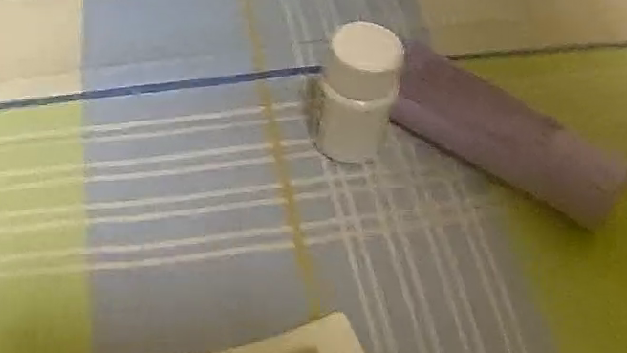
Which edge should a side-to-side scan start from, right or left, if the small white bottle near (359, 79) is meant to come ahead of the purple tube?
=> left
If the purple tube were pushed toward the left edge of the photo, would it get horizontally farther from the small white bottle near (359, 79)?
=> no
